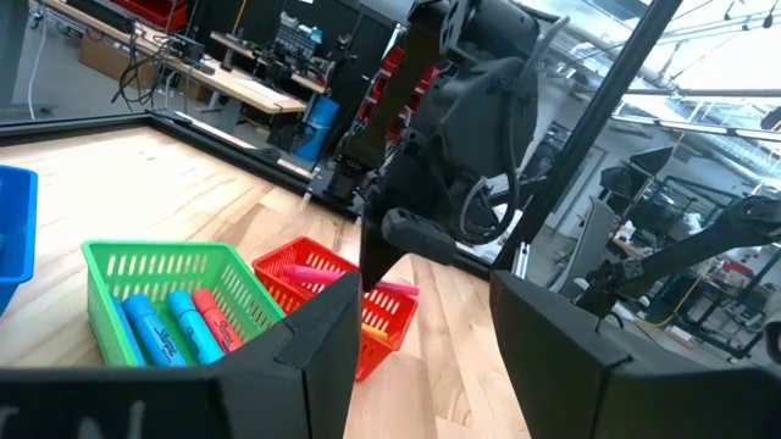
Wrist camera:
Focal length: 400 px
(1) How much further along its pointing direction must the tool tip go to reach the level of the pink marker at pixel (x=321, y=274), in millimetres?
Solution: ~248mm
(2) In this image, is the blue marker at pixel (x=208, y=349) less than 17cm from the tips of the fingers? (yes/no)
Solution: no
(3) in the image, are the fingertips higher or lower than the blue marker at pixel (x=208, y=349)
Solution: higher
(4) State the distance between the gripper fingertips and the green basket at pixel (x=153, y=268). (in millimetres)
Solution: ~290mm
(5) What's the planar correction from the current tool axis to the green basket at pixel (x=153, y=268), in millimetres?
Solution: left: 204mm, then down: 87mm
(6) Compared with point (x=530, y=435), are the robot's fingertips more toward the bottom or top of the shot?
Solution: top
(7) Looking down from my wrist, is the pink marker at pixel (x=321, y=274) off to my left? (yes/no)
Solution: yes
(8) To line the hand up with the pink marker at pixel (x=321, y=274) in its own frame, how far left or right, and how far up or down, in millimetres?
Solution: left: 81mm, then down: 123mm
